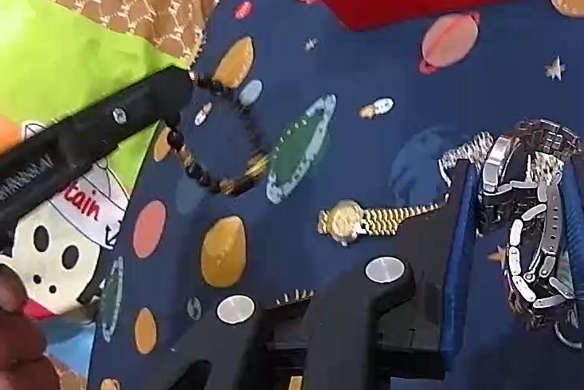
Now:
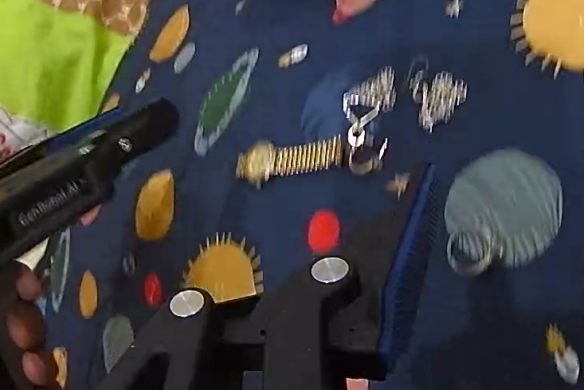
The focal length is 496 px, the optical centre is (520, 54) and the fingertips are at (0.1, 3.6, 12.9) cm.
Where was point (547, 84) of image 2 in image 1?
out of view
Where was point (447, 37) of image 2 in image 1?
[548, 101]
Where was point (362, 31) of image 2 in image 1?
[453, 88]
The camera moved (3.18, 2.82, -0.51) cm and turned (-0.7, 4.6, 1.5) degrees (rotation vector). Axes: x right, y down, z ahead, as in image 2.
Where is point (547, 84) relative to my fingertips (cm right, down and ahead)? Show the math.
In image 1: out of view, so can't triangulate
Depth by eye ≈ 21.4 cm
Right of the camera = (x - centre x) × depth / focal length = (547 - 520) × 21.4 / 496 = 1.2 cm
Down from the camera = (y - centre y) × depth / focal length = (84 - 54) × 21.4 / 496 = 1.3 cm
Offset = (right, down, depth) - fingertips = (1.2, 1.3, 21.4) - (0.1, 3.6, 12.9) = (1.1, -2.3, 8.5) cm
Is that point where the fingertips would close? no
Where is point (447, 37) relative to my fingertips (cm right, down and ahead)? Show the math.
In image 1: (548, 101)
Lens distortion: small
Without the rotation = (548, 101) rotated by (0.7, -4.6, -1.5) degrees = (509, 95)
Parallax in x = 509 - 447 = 62 px
Pixels from centre = 509 - 520 = -11 px
Depth = (focal length × move right - pixels from centre × move ahead) / parallax = (496 × 3.18 - (-11) × (-0.51)) / 62 = (1577.28 - 5.61) / 62 = 1571.67 / 62 = 25.3 cm
Right of the camera = (x - centre x) × depth / focal length = (447 - 520) × 25.3 / 496 = -3.7 cm
Down from the camera = (y - centre y) × depth / focal length = (37 - 54) × 25.3 / 496 = -0.9 cm
Offset = (right, down, depth) - fingertips = (-3.7, -0.9, 25.3) - (0.1, 3.6, 12.9) = (-3.8, -4.5, 12.4) cm
Is that point where the fingertips would close? no
